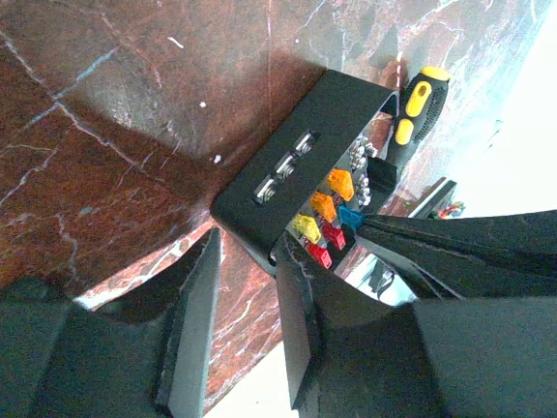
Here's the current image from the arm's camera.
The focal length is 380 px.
- Along the tool's pointing axis, how far past the tip is the yellow-and-black screwdriver @ [423, 99] in centimeters?
- 10.8 centimetres
- Sideways distance, fingertips to the yellow-and-black screwdriver @ [423, 99] in centimeters?
- right 11.4 centimetres
